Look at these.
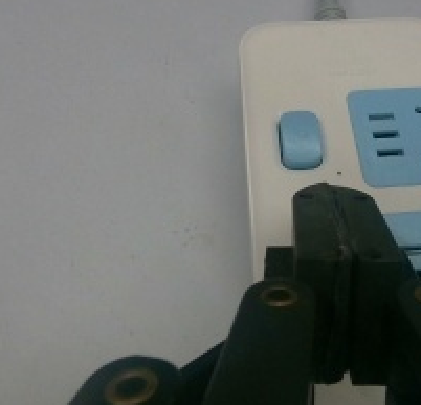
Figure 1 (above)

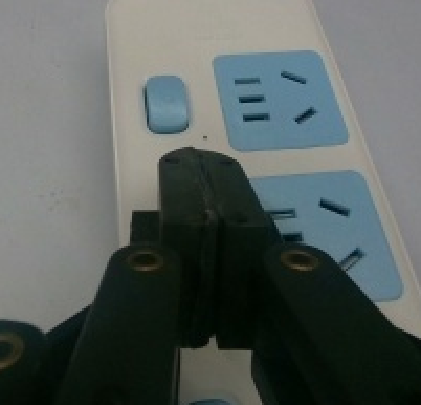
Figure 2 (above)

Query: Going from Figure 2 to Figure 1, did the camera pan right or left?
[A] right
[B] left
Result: B
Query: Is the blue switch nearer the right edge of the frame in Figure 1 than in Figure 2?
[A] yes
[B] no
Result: A
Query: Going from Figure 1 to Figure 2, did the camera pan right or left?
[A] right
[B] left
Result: A
